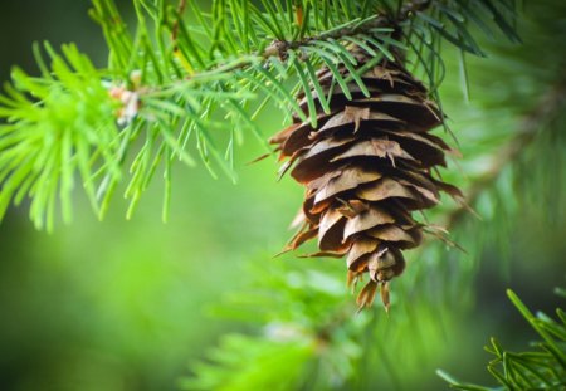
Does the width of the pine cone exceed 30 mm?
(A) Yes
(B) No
(A) Yes
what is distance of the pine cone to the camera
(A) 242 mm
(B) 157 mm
(A) 242 mm
